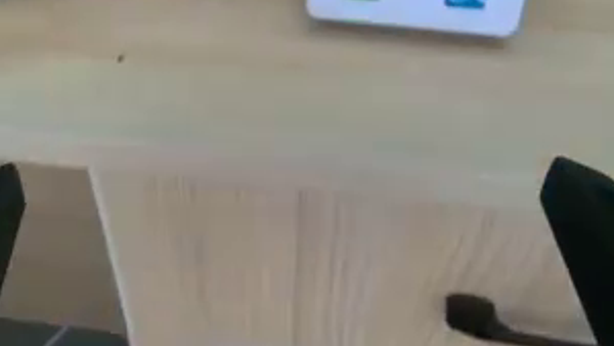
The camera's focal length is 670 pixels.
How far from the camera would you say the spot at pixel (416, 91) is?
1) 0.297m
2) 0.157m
1

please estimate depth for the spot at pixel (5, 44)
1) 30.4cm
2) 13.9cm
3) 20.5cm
1

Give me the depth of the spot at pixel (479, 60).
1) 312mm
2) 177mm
1

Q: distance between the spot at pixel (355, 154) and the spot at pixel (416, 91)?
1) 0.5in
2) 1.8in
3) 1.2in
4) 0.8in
2

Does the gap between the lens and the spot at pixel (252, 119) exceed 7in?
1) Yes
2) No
1

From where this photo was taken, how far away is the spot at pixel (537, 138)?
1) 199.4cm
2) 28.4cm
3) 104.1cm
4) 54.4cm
2

